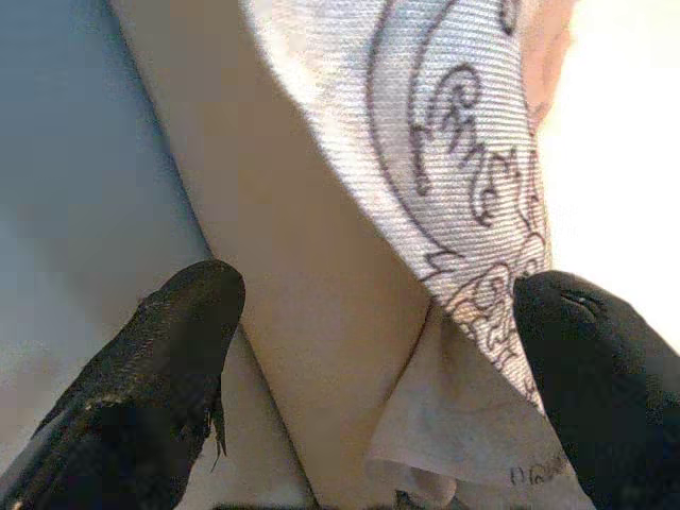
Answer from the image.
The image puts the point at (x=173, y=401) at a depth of 0.067m.
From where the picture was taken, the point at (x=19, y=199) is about 0.196m away.
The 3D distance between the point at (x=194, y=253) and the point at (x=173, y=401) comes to 0.233m.
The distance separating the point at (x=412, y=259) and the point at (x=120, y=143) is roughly 0.194m.
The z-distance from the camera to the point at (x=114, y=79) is 0.216m.
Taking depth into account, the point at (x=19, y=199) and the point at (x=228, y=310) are 0.163m apart.
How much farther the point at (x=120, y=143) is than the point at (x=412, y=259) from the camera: 0.126m.
